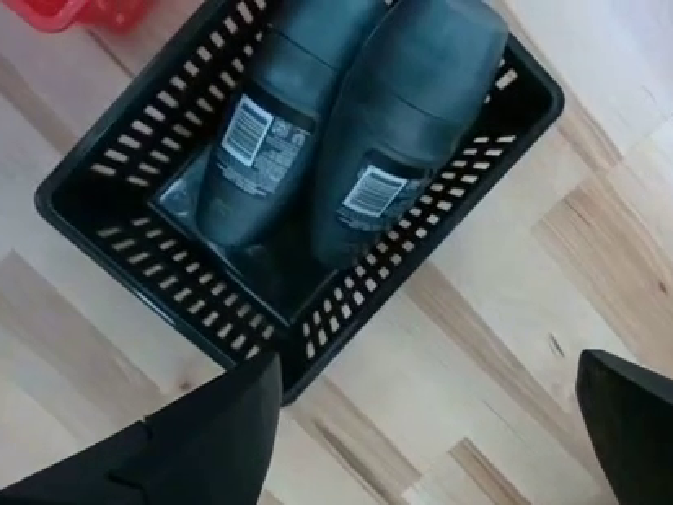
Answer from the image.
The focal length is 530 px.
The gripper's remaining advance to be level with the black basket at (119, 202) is 0.110 m.
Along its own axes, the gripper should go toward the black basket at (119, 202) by 0.117 m left and 0.015 m up.
